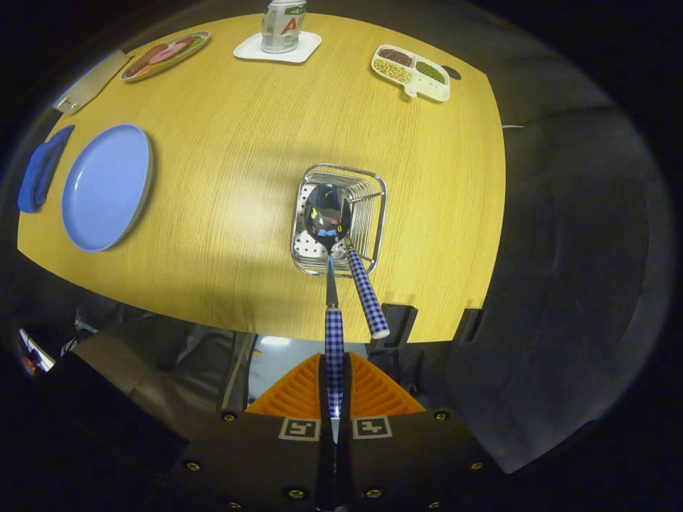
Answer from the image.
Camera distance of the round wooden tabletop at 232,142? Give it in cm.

24.7 cm.

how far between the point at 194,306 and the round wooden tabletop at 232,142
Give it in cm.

25.5 cm.

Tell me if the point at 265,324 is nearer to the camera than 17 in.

Yes.

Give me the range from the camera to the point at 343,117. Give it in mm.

276 mm.

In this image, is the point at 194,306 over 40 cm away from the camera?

No.

